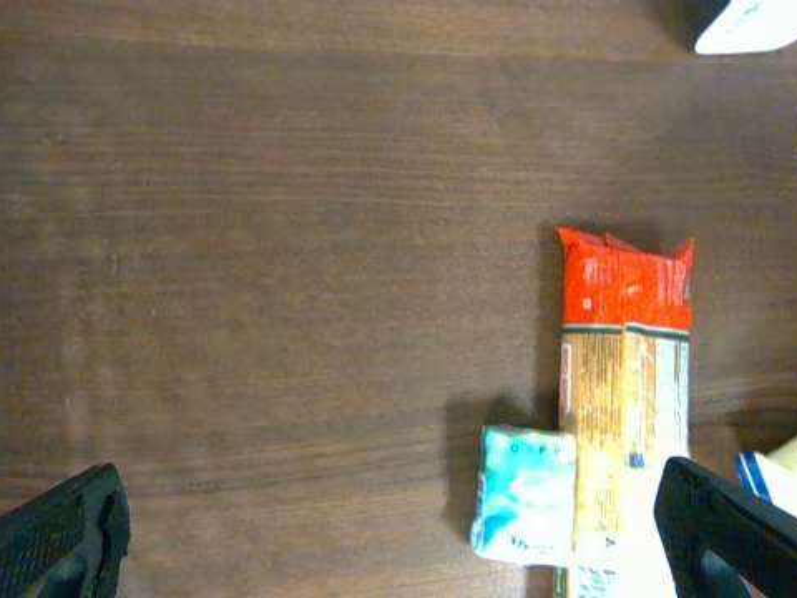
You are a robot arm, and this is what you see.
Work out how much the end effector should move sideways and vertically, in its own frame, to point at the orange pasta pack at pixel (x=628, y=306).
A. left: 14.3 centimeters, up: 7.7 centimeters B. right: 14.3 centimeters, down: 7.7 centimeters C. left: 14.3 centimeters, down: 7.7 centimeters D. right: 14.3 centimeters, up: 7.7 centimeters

B

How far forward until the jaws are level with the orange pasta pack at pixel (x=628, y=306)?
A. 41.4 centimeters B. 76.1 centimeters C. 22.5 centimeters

C

